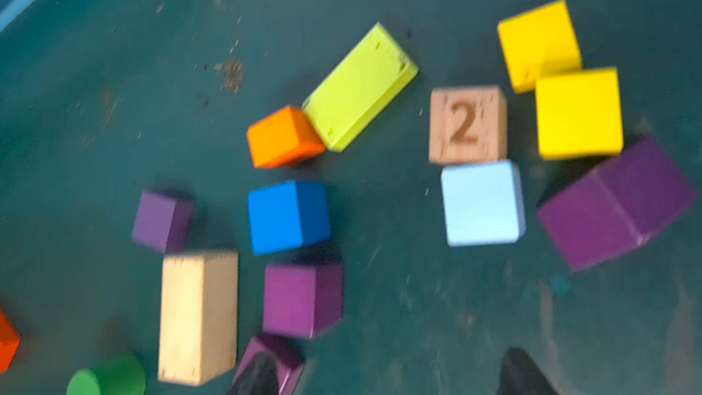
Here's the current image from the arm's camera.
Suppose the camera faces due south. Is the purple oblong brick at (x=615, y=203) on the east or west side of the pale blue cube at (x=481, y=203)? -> West
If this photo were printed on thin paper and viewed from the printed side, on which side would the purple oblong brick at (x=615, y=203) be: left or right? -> Right
